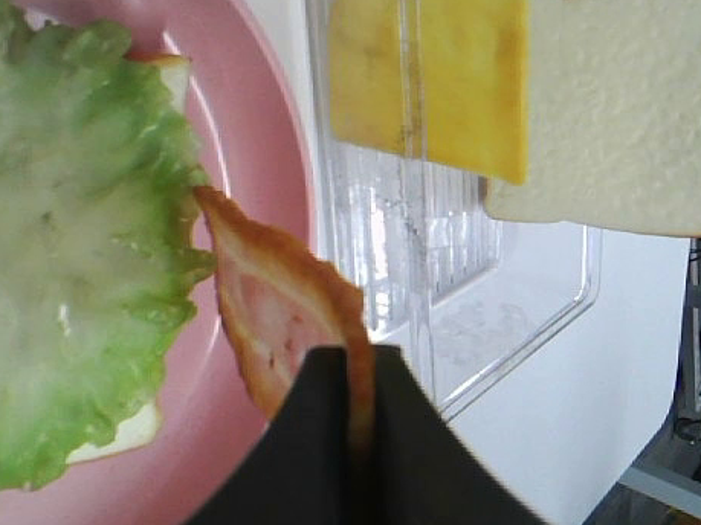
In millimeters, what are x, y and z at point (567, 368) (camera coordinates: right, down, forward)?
(140, 68, 495)

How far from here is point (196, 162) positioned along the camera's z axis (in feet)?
0.67

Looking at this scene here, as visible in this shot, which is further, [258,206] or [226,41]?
[258,206]

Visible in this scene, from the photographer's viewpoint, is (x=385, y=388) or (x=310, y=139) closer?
(x=385, y=388)

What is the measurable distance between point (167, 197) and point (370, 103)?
0.08 metres

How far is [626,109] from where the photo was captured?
299 mm

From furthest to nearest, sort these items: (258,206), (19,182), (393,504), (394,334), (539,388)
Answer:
(539,388)
(394,334)
(258,206)
(19,182)
(393,504)

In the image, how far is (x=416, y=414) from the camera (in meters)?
0.10

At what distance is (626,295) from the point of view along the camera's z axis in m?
0.55

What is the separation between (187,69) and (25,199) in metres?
0.06

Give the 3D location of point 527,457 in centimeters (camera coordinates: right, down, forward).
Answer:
(10.9, 11.9, 47.7)

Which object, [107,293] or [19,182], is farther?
[107,293]

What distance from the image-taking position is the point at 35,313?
0.17 m

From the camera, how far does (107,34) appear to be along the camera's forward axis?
17.1cm

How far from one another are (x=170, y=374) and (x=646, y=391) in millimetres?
492

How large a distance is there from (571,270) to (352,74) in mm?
178

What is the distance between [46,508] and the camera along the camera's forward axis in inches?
8.59

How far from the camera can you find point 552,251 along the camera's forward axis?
394mm

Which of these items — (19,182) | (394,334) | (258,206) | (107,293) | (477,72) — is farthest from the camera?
(394,334)

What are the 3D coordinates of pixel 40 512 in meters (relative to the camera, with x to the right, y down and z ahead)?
(-0.086, 0.069, 0.217)

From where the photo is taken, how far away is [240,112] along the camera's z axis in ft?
0.71

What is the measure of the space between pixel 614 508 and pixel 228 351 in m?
3.18

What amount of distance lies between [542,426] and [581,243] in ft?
0.55
